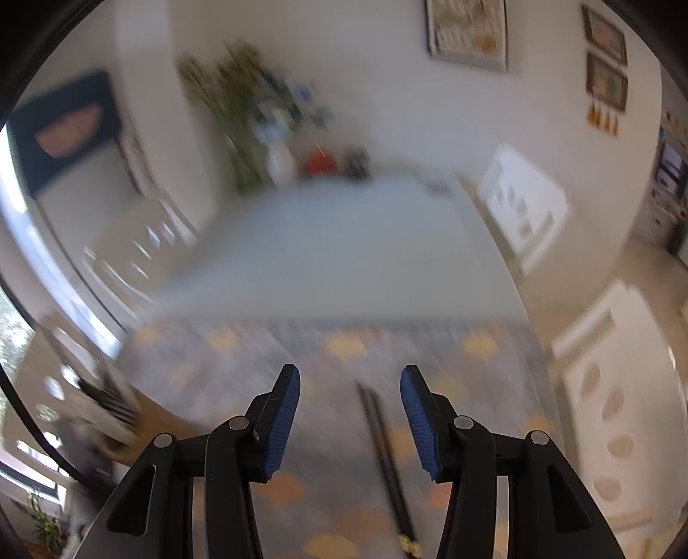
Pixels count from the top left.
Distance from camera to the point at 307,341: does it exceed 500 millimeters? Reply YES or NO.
NO

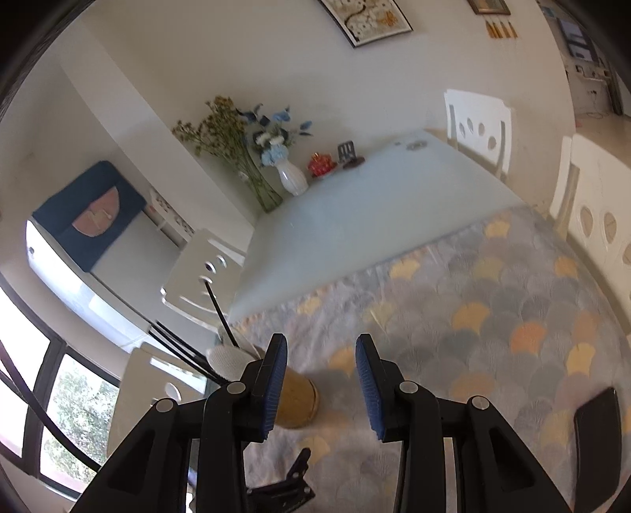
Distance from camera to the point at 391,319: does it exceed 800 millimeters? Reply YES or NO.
NO

